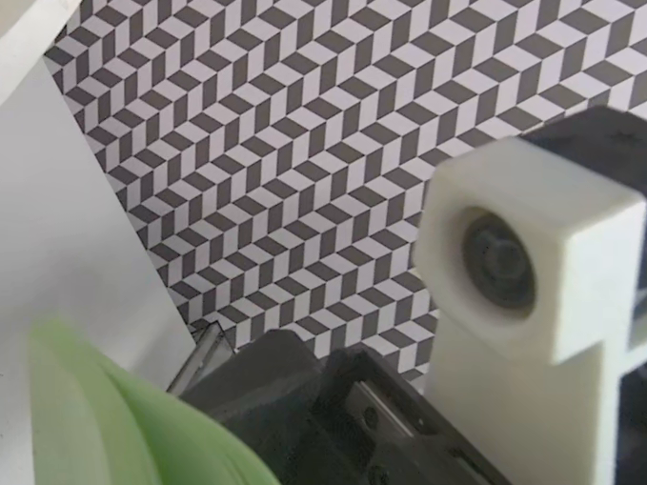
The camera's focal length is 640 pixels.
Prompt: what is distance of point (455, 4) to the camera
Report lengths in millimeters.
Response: 652 mm

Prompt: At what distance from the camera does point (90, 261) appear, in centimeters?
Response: 60.1 cm

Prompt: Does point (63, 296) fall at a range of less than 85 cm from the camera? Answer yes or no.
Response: yes

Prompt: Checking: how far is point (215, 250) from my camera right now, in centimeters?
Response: 74.6 cm

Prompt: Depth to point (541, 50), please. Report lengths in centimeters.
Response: 65.8 cm

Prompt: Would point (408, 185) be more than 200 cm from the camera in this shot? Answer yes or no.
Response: no

